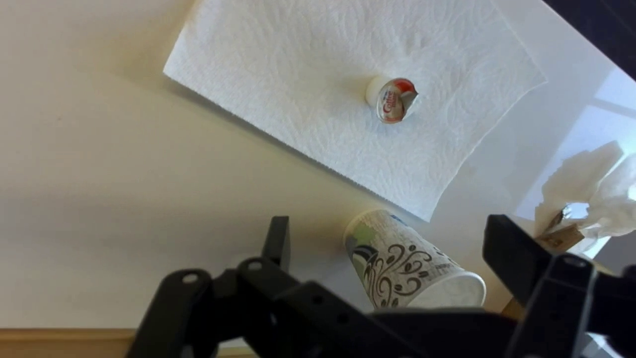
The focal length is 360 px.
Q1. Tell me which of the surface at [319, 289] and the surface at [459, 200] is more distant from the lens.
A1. The surface at [459, 200]

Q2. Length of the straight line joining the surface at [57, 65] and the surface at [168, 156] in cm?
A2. 8.1 cm

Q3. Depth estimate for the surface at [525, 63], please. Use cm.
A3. 32.0 cm

